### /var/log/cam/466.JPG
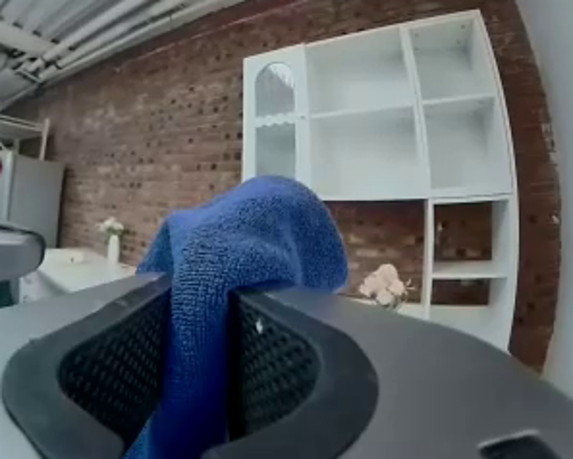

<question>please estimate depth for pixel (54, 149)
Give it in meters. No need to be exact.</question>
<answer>~2.3 m</answer>
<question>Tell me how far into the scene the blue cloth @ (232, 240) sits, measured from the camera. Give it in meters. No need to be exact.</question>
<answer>~0.1 m</answer>
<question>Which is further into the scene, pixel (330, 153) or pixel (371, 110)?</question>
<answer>pixel (330, 153)</answer>
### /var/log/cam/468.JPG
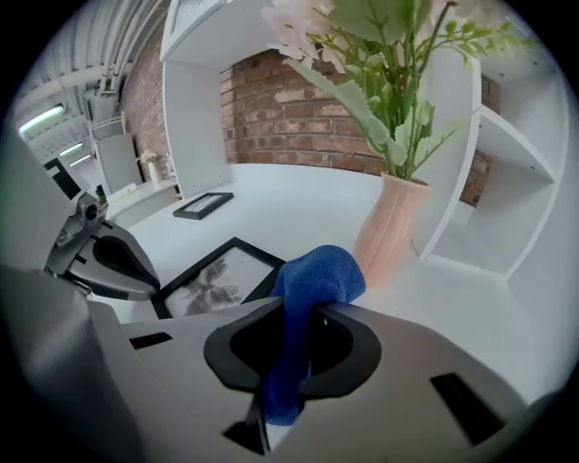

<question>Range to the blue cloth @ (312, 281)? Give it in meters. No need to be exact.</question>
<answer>~0.1 m</answer>
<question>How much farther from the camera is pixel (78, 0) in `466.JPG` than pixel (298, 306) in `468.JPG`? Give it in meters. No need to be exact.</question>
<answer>1.4 m</answer>
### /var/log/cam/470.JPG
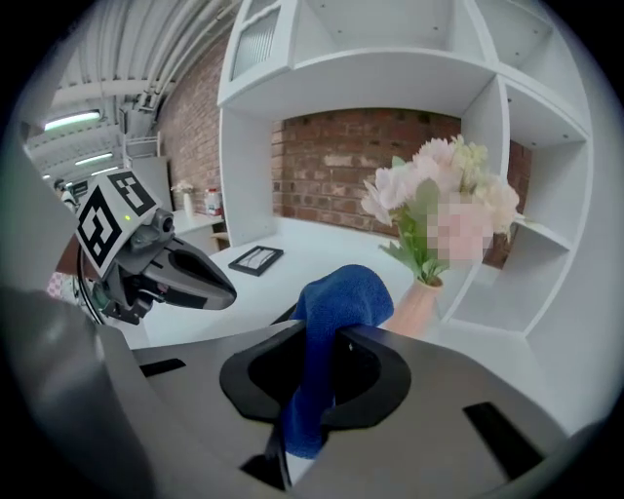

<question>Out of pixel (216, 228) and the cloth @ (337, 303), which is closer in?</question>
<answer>the cloth @ (337, 303)</answer>
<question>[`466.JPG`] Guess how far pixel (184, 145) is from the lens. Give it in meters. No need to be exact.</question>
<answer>~1.7 m</answer>
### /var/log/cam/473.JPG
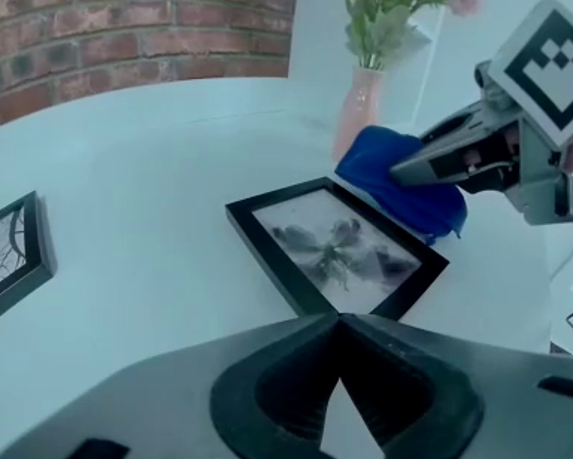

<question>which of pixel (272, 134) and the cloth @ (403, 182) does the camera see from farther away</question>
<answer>pixel (272, 134)</answer>
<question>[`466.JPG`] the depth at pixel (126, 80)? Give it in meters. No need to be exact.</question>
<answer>~1.9 m</answer>
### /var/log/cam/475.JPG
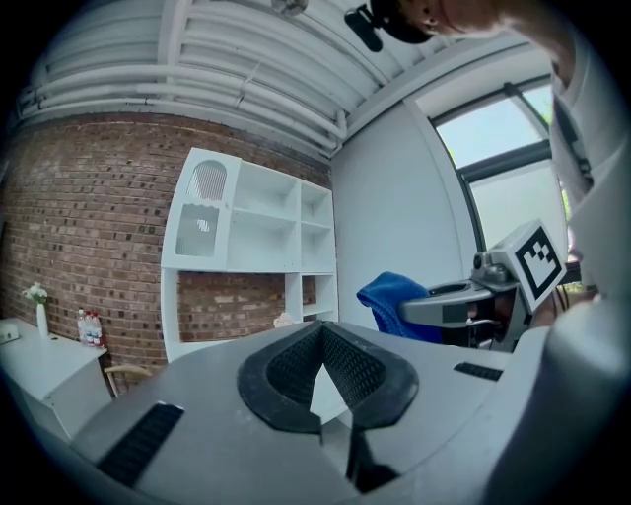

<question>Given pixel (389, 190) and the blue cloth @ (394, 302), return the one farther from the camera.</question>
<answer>pixel (389, 190)</answer>
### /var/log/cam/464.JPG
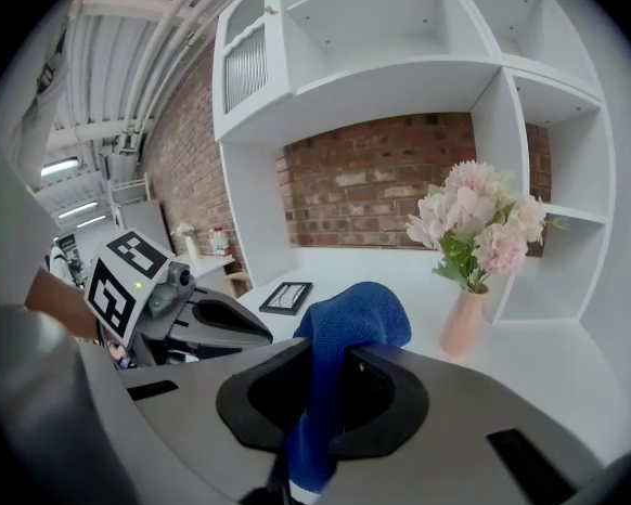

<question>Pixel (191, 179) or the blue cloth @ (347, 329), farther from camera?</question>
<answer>pixel (191, 179)</answer>
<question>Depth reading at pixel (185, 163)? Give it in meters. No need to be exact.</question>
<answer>~1.1 m</answer>
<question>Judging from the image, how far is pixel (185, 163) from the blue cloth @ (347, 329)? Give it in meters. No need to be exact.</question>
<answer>~1.7 m</answer>
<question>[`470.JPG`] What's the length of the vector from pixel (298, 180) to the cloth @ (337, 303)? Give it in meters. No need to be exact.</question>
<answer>~0.6 m</answer>
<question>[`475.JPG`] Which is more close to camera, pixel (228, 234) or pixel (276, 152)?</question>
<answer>pixel (228, 234)</answer>
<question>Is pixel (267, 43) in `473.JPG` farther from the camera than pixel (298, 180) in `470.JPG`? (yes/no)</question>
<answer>no</answer>
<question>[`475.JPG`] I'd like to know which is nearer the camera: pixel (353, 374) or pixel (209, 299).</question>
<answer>pixel (353, 374)</answer>
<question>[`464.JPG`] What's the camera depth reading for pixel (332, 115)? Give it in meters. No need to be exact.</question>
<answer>~0.4 m</answer>
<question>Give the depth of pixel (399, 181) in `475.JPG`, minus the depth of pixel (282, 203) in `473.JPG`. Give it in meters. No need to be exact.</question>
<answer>0.8 m</answer>
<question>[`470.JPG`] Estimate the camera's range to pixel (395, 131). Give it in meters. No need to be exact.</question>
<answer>~0.4 m</answer>
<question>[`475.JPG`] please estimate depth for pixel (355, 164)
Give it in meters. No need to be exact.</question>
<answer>~1.4 m</answer>
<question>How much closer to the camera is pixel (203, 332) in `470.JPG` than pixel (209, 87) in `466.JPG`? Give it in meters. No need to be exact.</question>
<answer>1.4 m</answer>
